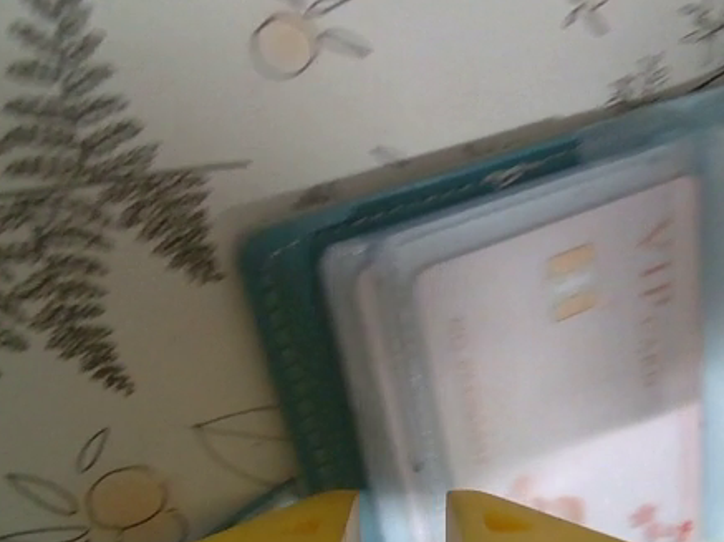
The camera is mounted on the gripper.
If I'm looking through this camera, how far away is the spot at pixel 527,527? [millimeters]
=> 75 millimetres.
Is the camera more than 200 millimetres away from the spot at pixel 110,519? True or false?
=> False.
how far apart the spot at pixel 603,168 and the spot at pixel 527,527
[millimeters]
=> 59 millimetres.
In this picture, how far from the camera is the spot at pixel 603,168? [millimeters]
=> 105 millimetres.
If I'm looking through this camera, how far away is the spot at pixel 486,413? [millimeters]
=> 105 millimetres.
